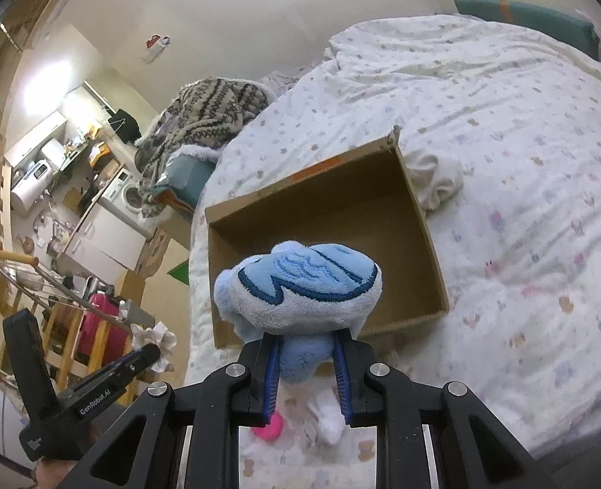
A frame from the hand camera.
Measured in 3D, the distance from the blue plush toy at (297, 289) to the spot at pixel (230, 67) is 1.816 m.
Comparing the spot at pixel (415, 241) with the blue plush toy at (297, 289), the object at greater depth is the spot at pixel (415, 241).
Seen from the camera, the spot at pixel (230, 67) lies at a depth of 1.372 m.
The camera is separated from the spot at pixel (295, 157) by 0.676 m.
